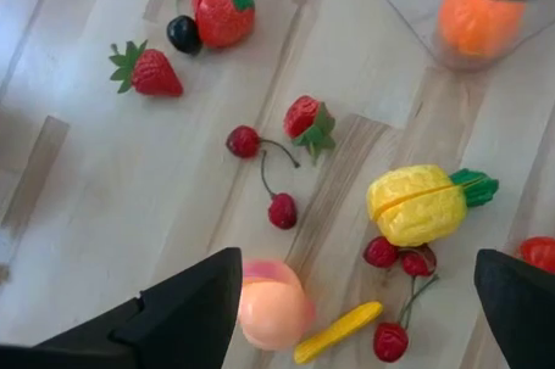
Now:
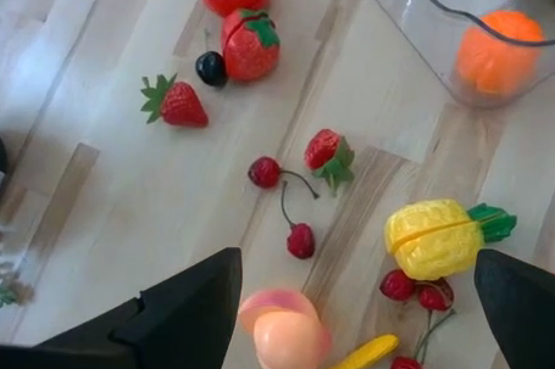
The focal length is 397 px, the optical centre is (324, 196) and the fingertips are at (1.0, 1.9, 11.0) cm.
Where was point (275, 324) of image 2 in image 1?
[259, 295]
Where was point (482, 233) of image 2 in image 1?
[464, 197]
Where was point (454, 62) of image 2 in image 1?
[436, 23]
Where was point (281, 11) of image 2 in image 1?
out of view
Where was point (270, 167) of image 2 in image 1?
[248, 136]
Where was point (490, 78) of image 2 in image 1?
[473, 39]
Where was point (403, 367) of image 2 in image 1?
[387, 332]
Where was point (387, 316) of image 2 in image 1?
[371, 283]
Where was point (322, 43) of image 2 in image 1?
[299, 6]
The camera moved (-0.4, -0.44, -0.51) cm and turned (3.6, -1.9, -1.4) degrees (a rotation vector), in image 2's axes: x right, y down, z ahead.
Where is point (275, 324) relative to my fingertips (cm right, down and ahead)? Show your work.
Same point in image 1: (259, 295)
Lens distortion: small
Corrected for the turn = (259, 295) rotated by (-3.6, 1.9, 1.4) degrees = (269, 320)
Parallax in x = 269 - 275 = -6 px, too small to triangulate
Depth ~ 23.2 cm
Right of the camera = (x - centre x) * depth / focal length = (275 - 324) * 23.2 / 397 = -2.9 cm
Down from the camera = (y - centre y) * depth / focal length = (324 - 196) * 23.2 / 397 = 7.5 cm
Offset = (right, down, depth) - fingertips = (-2.9, 7.5, 23.2) - (1.0, 1.9, 11.0) = (-3.9, 5.6, 12.2) cm
Between the fingers? no
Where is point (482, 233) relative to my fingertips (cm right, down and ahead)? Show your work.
Same point in image 1: (464, 197)
Lens distortion: small
Corrected for the turn = (464, 197) rotated by (-3.6, 1.9, 1.4) degrees = (479, 226)
Parallax in y = 226 - 233 = -7 px, too small to triangulate
Depth ~ 23.2 cm
Right of the camera = (x - centre x) * depth / focal length = (482 - 324) * 23.2 / 397 = 9.2 cm
Down from the camera = (y - centre y) * depth / focal length = (233 - 196) * 23.2 / 397 = 2.2 cm
Offset = (right, down, depth) - fingertips = (9.2, 2.2, 23.2) - (1.0, 1.9, 11.0) = (8.2, 0.3, 12.2) cm
Between the fingers? no
